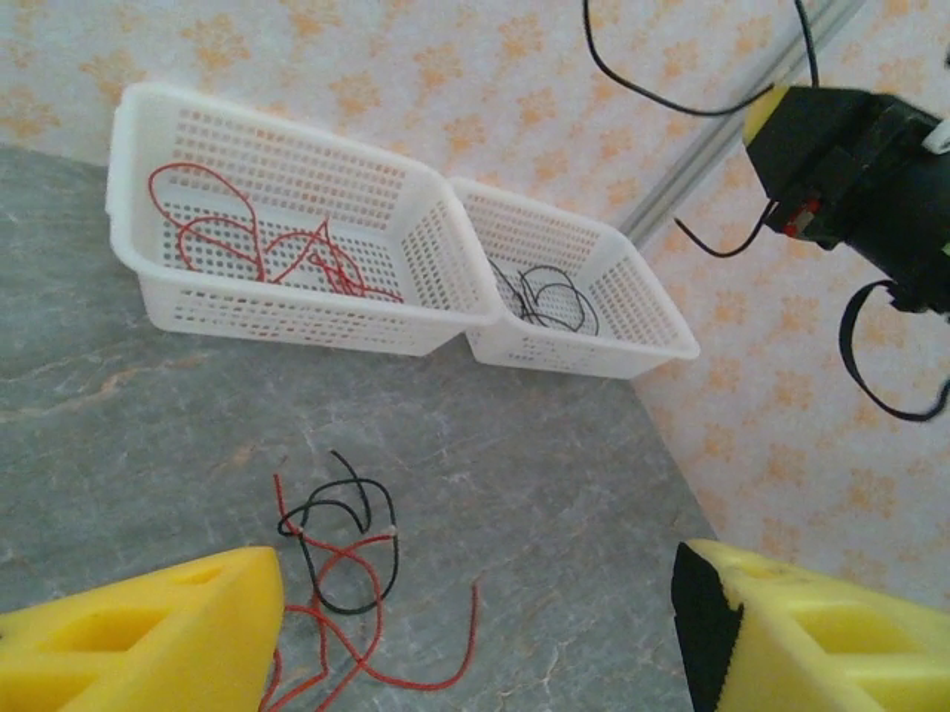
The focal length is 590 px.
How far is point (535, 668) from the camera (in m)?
0.480
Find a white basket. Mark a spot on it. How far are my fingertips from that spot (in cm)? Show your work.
Where the fingertips would meet: pixel (475, 573), depth ≈ 9.4 cm
White basket: pixel (401, 223), depth ≈ 73.2 cm
Ahead = object depth - fingertip depth = 73.2 - 9.4 = 63.8 cm
Right of the fingertips ≈ -8.4 cm
Down from the fingertips ≈ -20.3 cm
Straight-line distance = √(ahead² + right² + down²) = √(63.8² + (-8.4)² + (-20.3)²) = 67.5 cm
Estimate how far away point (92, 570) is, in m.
0.368
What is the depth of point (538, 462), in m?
0.641
